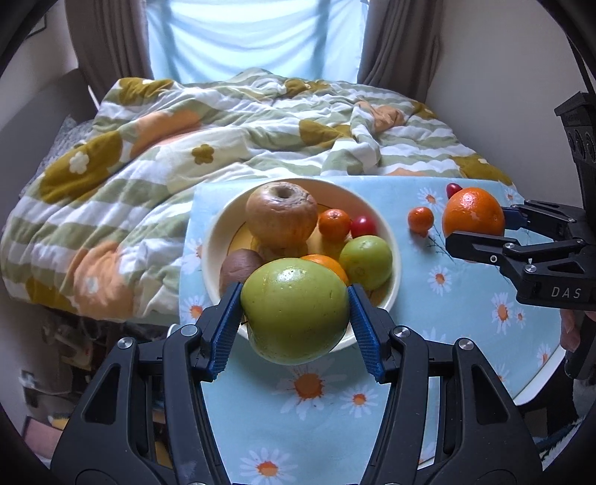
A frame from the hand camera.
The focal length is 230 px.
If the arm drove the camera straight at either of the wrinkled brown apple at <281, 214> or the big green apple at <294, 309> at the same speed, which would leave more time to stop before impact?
the wrinkled brown apple
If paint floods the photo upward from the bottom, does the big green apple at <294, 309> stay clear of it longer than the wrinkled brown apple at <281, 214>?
no
